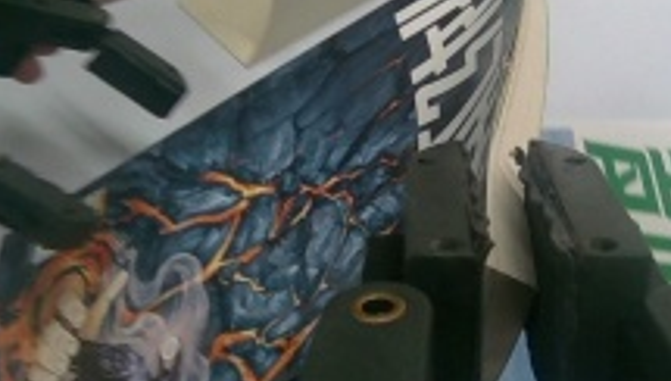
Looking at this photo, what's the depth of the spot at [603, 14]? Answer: It's 14.7 inches away.
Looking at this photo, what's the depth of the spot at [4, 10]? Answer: It's 10.7 inches away.
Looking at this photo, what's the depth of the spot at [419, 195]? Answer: It's 3.4 inches away.
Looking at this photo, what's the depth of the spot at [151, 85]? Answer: It's 12.2 inches away.
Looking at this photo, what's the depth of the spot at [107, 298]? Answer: It's 10.3 inches away.
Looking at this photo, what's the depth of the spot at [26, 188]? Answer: It's 9.4 inches away.
